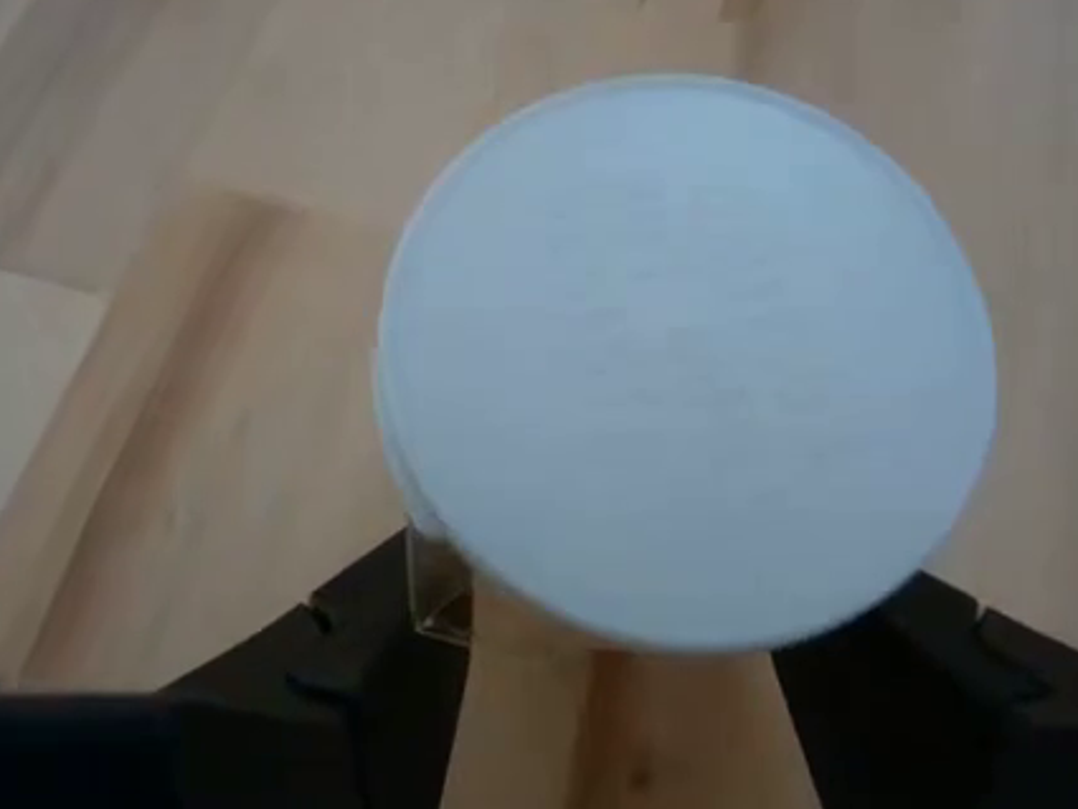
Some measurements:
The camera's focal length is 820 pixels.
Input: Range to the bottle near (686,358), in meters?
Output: The bottle near (686,358) is at a depth of 0.061 meters.
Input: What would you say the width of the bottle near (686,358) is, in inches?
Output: The bottle near (686,358) measures 1.9 inches across.
